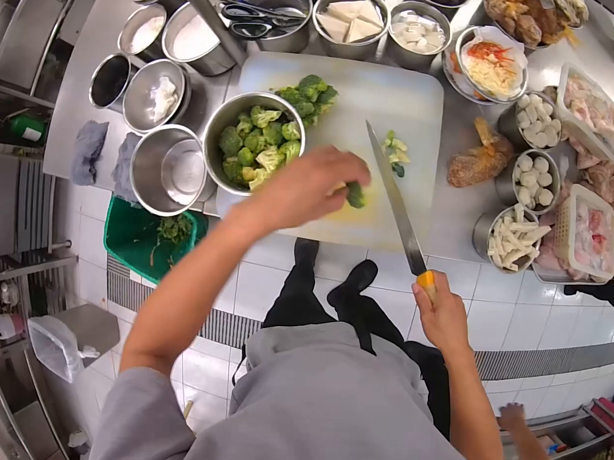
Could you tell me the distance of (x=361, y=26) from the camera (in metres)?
0.432

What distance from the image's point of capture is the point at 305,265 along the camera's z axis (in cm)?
129.0

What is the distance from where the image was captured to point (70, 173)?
0.596 m

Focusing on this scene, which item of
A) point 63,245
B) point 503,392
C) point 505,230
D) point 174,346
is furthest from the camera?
point 63,245

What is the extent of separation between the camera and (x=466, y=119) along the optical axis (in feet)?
1.744

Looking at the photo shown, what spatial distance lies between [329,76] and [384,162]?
19.8 centimetres

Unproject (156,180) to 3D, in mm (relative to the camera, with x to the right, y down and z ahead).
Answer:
(-310, -95, 556)

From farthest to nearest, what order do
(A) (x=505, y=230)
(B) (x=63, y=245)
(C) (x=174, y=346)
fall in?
(B) (x=63, y=245)
(A) (x=505, y=230)
(C) (x=174, y=346)

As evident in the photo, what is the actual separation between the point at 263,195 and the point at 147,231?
103.6 centimetres

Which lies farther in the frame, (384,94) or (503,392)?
(503,392)

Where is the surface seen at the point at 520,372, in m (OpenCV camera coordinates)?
(1.241, 0.888, 1.307)

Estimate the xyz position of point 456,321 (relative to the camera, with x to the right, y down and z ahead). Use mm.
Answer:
(228, 146, 409)

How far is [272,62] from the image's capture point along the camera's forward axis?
51.5 cm

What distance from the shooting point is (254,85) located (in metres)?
0.514

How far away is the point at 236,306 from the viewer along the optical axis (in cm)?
142.5

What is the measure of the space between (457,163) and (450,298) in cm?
24.7

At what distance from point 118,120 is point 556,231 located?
3.293 feet

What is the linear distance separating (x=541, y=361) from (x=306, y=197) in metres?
1.947

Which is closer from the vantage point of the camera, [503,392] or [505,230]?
[505,230]

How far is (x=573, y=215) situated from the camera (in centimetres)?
37.9

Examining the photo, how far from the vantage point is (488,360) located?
1346mm

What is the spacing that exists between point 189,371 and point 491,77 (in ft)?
6.184

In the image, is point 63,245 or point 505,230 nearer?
point 505,230
